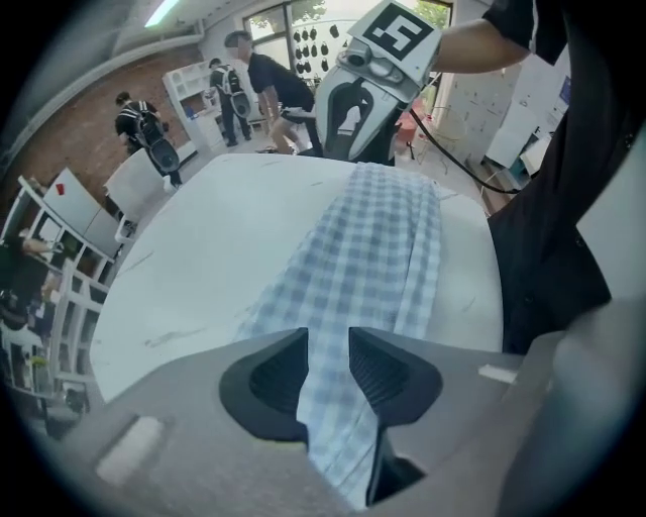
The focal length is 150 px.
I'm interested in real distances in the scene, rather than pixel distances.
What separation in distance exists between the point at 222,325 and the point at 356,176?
12.09 inches

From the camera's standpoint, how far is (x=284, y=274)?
0.567ft

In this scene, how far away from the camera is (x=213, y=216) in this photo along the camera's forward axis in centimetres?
23.1

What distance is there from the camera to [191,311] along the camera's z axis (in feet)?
0.49

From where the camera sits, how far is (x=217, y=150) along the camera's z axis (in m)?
2.33

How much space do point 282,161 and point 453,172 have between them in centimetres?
243.5

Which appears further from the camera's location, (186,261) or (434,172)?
(434,172)

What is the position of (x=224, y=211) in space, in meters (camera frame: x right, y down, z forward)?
(-0.179, -0.073, 0.235)

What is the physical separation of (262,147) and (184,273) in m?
2.68

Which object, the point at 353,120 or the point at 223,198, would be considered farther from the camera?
the point at 353,120

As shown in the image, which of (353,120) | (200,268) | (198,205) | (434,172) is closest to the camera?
(200,268)

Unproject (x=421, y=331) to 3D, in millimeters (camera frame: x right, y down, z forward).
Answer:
(99, 82, 133)

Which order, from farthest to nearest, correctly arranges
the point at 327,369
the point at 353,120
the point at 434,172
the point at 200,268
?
the point at 353,120
the point at 434,172
the point at 200,268
the point at 327,369

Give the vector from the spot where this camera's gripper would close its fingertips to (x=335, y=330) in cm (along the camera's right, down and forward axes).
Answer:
(0.1, 2.3, 3.0)

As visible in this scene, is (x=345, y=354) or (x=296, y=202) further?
(x=296, y=202)

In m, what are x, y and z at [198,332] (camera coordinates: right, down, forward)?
(-0.152, 0.095, 0.138)

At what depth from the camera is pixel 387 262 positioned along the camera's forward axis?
17.5 centimetres

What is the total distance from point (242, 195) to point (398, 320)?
310 mm

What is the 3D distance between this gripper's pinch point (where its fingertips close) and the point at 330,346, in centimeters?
4.4

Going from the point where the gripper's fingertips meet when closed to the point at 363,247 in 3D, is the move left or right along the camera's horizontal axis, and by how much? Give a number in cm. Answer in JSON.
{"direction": "right", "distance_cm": 3.9}

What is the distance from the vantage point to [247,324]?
0.14 meters

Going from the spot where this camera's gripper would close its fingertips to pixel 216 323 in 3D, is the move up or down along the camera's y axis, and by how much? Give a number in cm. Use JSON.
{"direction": "down", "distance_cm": 2.8}

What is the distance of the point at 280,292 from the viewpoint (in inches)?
6.38

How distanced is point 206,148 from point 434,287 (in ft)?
13.47

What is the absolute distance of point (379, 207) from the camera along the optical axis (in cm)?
21.8

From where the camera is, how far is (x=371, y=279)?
6.52 inches

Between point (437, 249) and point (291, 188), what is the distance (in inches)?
9.80
